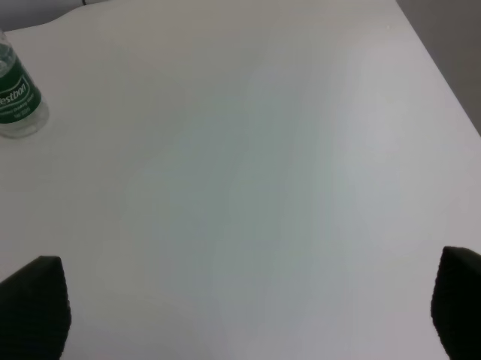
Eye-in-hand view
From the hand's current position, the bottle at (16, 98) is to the left.
